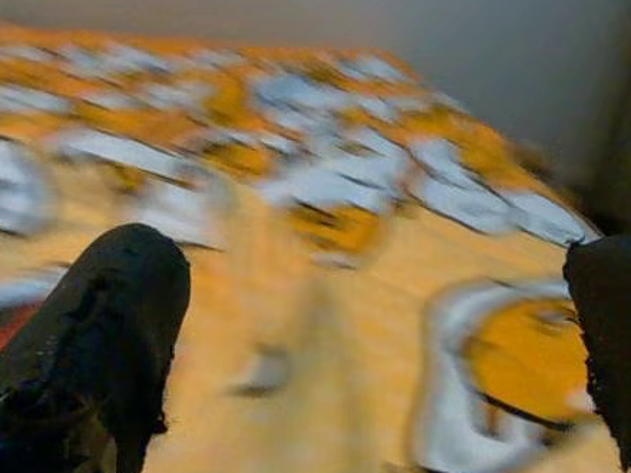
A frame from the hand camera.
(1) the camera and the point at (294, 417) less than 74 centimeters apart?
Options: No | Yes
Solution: Yes
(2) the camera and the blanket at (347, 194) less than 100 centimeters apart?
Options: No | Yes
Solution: Yes
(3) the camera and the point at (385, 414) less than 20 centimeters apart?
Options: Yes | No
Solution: No
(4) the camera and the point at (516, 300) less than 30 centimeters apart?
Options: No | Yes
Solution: No
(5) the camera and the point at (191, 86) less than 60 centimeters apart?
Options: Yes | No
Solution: No
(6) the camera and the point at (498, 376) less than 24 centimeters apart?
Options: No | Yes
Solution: No
